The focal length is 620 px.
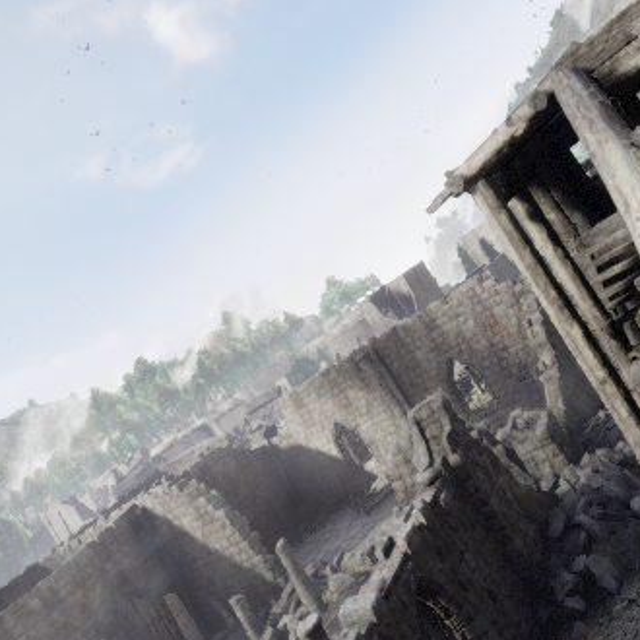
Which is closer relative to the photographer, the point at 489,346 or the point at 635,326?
the point at 635,326

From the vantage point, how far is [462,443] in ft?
55.8

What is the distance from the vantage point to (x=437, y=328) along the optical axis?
32.5 m

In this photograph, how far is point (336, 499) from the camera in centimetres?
3908

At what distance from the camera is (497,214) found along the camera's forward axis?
33.0ft

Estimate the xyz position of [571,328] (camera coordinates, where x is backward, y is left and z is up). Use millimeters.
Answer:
(-10081, -4060, -73)

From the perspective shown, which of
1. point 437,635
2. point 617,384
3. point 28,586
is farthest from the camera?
point 28,586

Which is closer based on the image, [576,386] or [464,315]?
[576,386]

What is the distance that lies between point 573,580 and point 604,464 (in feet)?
17.2

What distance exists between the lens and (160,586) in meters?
31.6

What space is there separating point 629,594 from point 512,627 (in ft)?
8.97

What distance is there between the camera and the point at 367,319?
6628 centimetres

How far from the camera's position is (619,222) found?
43.7 ft

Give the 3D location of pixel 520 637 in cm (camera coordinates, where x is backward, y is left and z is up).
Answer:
(-1544, -458, -698)

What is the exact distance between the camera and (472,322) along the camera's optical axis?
31.6m

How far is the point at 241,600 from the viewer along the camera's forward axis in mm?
26614

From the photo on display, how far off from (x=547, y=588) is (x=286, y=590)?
14.1 m

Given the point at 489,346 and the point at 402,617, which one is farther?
the point at 489,346

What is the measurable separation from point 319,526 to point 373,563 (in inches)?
381

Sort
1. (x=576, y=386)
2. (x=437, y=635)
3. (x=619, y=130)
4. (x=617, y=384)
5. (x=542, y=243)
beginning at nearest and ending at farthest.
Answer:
(x=619, y=130)
(x=617, y=384)
(x=542, y=243)
(x=437, y=635)
(x=576, y=386)

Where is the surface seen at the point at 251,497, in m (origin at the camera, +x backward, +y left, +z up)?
(-37.88, 3.86, -9.71)

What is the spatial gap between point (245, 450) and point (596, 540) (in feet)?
81.4

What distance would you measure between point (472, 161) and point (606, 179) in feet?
11.4
